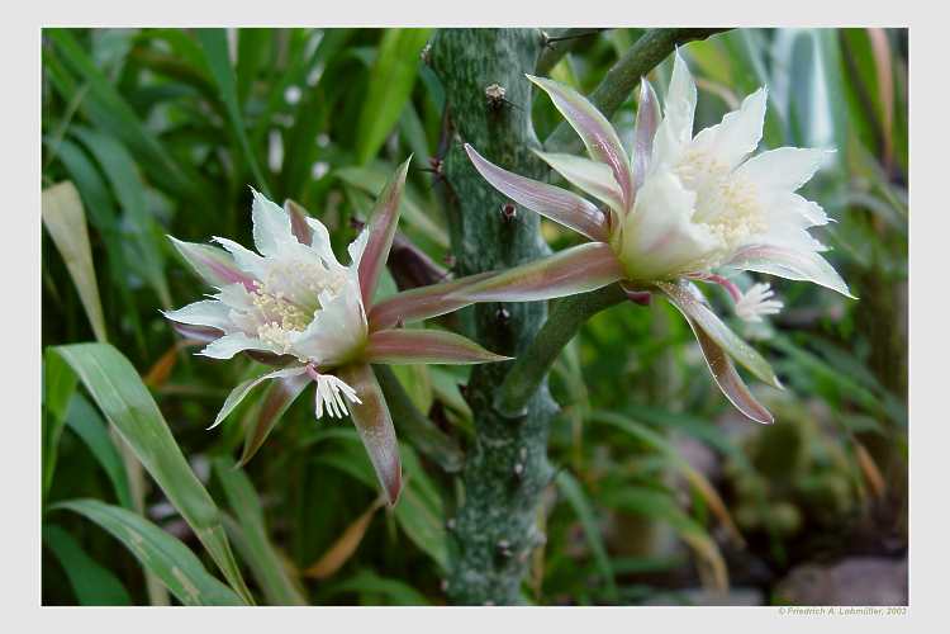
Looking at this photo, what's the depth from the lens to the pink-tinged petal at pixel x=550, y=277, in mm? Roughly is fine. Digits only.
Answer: 340
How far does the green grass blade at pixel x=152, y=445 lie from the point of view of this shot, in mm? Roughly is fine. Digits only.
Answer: 389
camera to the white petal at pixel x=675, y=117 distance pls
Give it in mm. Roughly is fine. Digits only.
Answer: 350
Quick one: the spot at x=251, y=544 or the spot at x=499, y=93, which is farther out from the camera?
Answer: spot at x=251, y=544
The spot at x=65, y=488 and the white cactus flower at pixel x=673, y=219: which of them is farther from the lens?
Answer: spot at x=65, y=488
